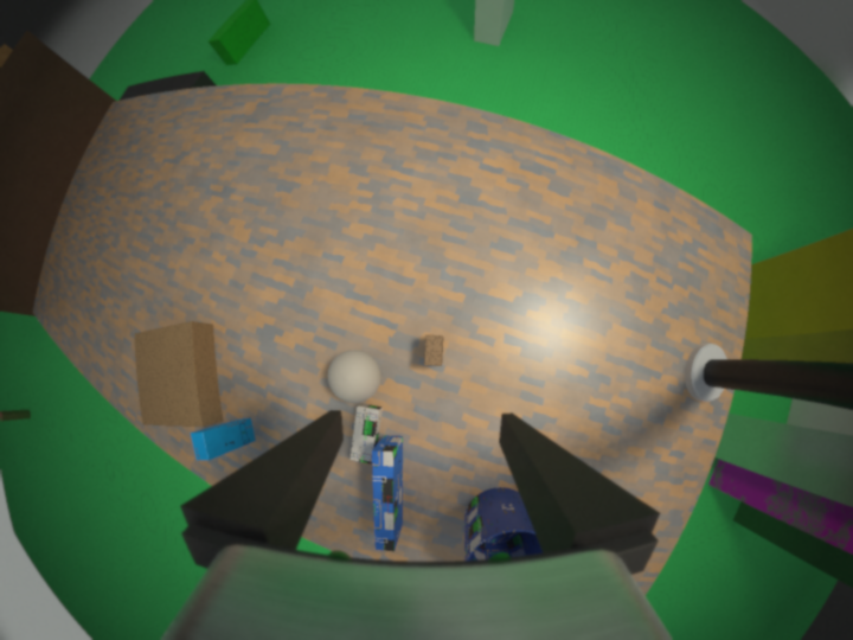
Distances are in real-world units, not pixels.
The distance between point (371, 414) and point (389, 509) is 4.8 in.
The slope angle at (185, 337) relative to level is 1°.
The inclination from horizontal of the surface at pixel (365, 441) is 0°.
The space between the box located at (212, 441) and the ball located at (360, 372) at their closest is 6.3 in.
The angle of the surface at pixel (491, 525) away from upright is 1°.
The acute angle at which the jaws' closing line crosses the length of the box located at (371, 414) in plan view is 82°.
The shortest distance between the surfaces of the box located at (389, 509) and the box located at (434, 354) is 4.1 in.
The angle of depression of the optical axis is 83°.
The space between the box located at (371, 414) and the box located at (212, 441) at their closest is 6.4 in.
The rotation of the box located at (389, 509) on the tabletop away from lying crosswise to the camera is 89°.
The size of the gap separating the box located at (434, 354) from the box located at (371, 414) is 3.3 in.
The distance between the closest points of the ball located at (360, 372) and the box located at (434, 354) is 2.2 in.
